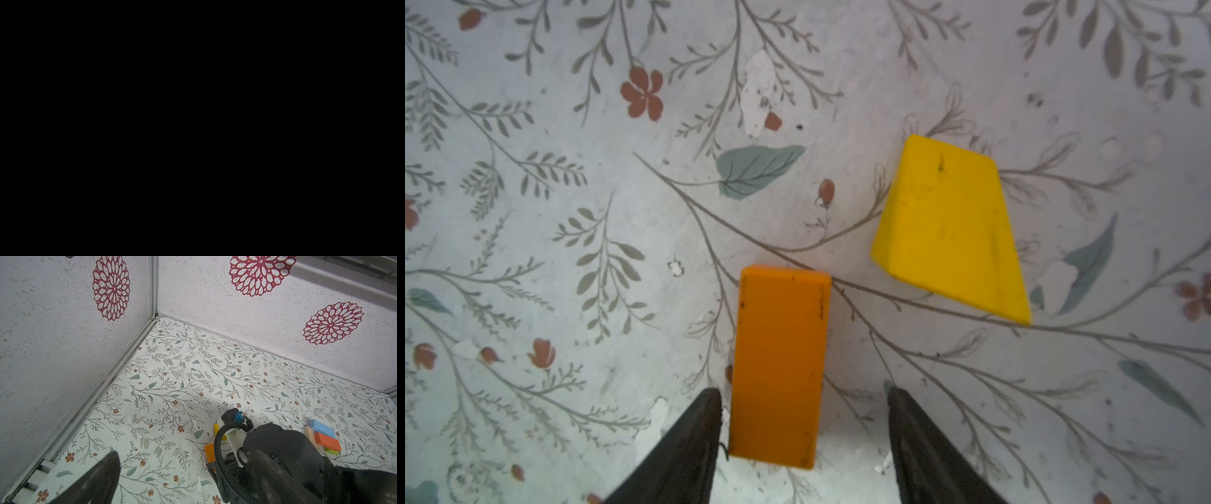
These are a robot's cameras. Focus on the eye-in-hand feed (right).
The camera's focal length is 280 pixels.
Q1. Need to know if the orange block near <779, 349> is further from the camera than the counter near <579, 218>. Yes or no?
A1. No

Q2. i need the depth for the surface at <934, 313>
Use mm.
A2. 96 mm

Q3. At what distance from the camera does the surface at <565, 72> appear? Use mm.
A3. 108 mm

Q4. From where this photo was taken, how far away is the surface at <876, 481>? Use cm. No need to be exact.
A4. 10 cm

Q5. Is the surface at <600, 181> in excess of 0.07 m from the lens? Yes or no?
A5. Yes

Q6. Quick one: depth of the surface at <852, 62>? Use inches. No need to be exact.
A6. 4 in

